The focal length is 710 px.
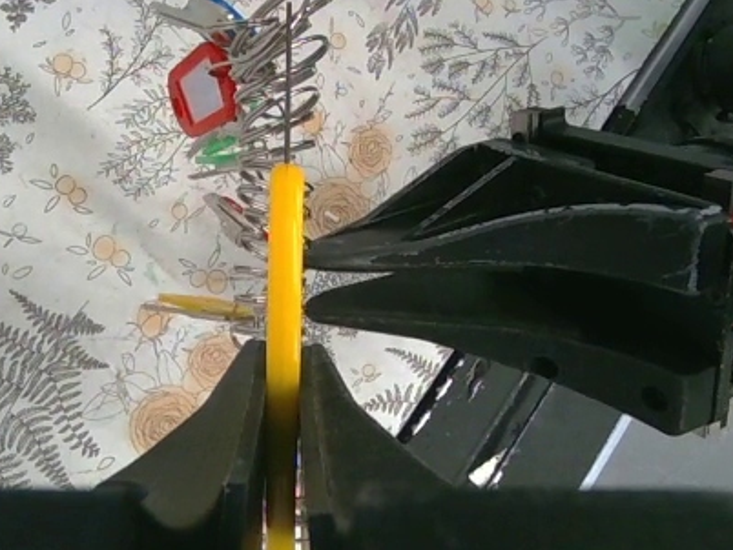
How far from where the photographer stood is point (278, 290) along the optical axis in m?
0.12

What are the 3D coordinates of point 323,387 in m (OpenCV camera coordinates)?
(-0.007, 0.018, 0.114)

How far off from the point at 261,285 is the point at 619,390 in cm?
21.7

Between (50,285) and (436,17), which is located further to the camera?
(436,17)

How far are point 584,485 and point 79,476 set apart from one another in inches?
12.19

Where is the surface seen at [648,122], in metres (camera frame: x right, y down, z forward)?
(0.183, -0.100, 0.479)

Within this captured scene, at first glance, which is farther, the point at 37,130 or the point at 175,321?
the point at 175,321

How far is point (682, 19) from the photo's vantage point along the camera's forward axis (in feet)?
1.63

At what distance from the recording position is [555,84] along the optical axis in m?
0.46

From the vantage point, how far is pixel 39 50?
335 mm

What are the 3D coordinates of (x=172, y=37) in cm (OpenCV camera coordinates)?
(-10.2, -12.5, 36.1)

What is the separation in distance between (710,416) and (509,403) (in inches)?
9.65

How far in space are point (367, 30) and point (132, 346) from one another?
8.67 inches

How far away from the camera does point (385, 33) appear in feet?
1.34

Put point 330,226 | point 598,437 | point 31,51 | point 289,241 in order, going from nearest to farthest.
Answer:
point 289,241
point 31,51
point 330,226
point 598,437

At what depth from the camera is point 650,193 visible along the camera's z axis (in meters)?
0.20

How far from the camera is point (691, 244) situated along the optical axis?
0.18m

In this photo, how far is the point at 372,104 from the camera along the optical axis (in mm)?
408

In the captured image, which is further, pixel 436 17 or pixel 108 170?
pixel 436 17

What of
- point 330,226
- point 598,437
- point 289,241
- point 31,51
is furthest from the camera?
point 598,437

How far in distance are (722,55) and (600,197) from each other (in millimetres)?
328

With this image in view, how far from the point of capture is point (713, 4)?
0.50 m

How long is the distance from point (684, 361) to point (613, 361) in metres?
0.02
